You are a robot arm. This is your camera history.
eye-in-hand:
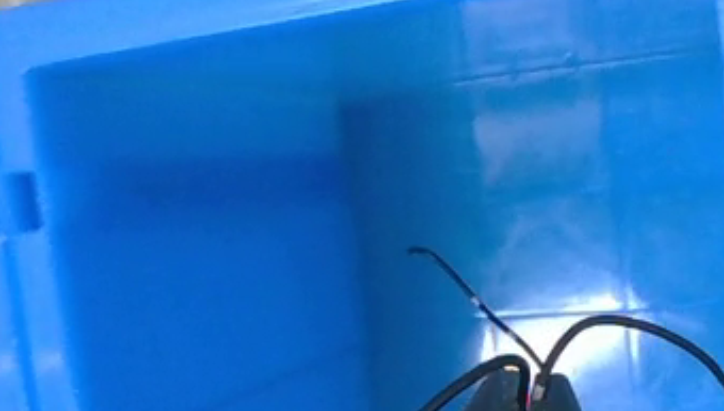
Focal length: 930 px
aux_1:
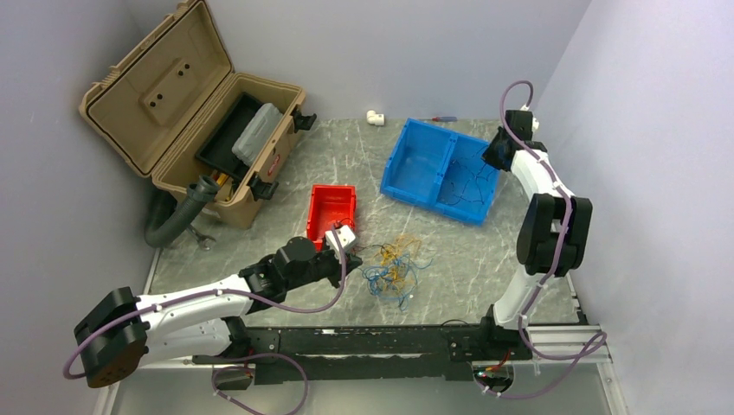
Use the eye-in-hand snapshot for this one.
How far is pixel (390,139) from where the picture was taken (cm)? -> 27.9 centimeters from the camera.
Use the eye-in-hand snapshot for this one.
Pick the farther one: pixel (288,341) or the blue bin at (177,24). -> Pixel (288,341) lies farther out.
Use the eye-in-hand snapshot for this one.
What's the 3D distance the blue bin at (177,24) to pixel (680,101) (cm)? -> The distance is about 13.0 centimeters.
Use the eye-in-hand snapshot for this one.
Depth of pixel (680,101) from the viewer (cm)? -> Close to 23.6 centimeters.
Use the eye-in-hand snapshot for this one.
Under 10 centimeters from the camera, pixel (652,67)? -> No
